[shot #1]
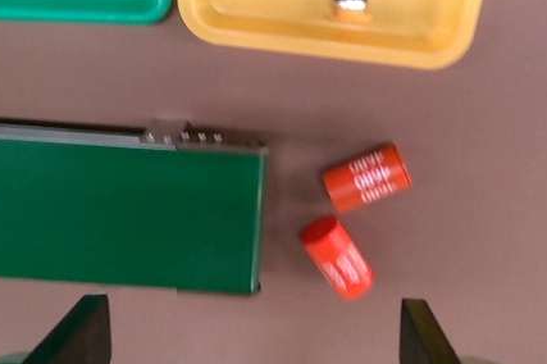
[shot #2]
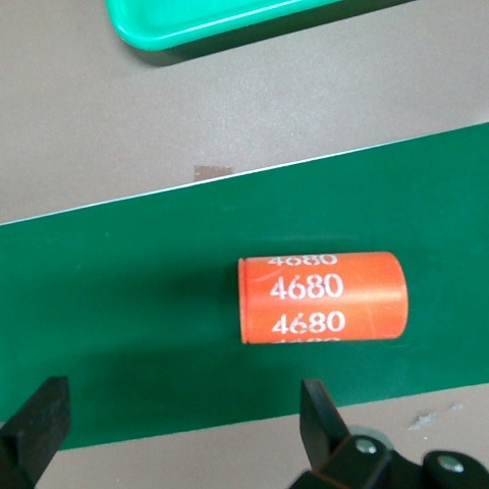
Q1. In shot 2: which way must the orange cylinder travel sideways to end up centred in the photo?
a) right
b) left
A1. b)

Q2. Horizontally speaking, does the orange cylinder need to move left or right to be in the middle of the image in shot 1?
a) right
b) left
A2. b)

